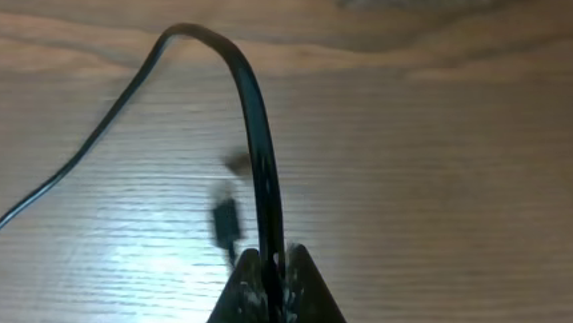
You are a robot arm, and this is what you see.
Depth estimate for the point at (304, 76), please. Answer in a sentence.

The camera is 9.2 inches from the point at (304, 76).

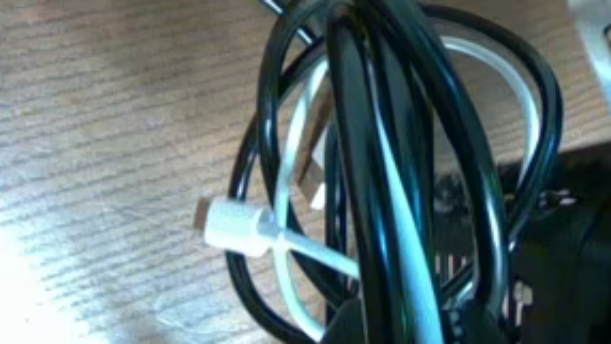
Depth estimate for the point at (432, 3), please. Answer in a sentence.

The camera is 9.7 inches from the point at (432, 3).

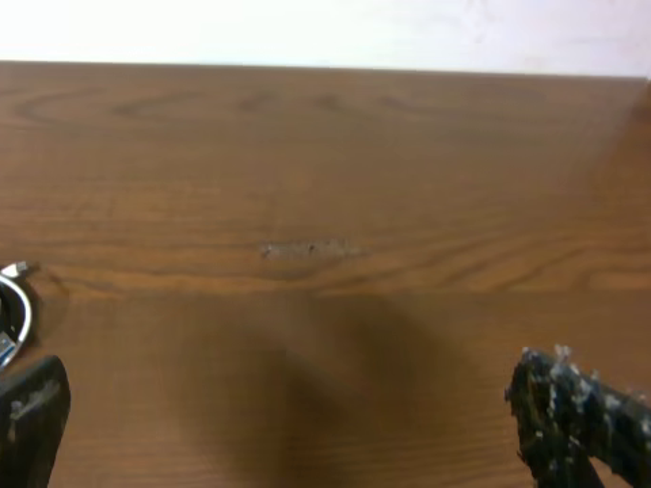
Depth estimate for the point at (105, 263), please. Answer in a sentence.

The camera is 12.6 inches from the point at (105, 263).

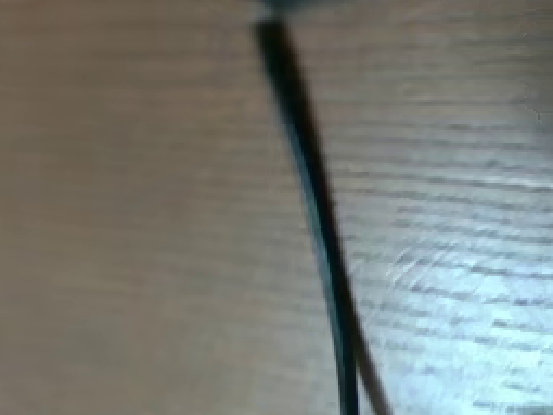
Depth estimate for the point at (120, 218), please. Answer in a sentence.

The camera is 7.8 inches from the point at (120, 218).

